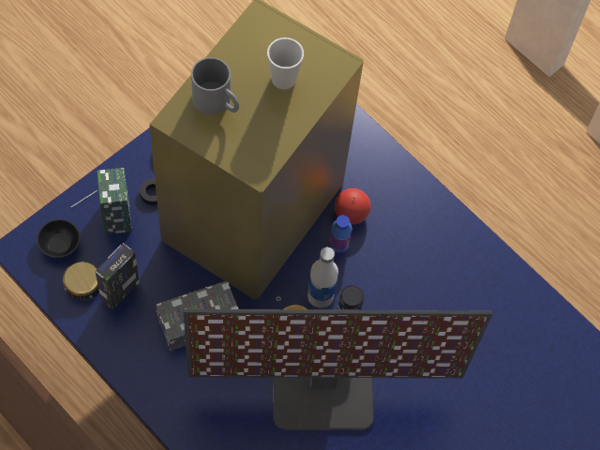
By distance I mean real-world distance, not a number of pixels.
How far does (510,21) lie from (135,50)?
1171 mm

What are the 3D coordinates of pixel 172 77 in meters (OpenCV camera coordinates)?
(-0.395, -0.456, 4.208)

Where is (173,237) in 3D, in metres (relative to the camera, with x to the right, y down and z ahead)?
(-0.286, 0.029, 3.085)

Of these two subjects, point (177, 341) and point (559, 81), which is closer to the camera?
point (177, 341)

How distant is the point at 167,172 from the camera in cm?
280.9

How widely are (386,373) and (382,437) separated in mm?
171

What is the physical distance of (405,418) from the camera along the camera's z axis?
9.810 feet

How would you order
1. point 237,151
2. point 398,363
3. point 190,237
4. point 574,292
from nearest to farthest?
1. point 237,151
2. point 398,363
3. point 190,237
4. point 574,292

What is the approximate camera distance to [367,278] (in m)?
3.132

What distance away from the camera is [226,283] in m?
3.038

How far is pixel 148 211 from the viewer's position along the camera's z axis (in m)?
3.180

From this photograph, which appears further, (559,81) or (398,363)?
(559,81)

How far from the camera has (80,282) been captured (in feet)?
10.024

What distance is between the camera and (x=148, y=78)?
4.202 meters

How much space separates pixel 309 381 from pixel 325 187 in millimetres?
438

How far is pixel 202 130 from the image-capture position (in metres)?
2.667

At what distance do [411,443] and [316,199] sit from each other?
581mm
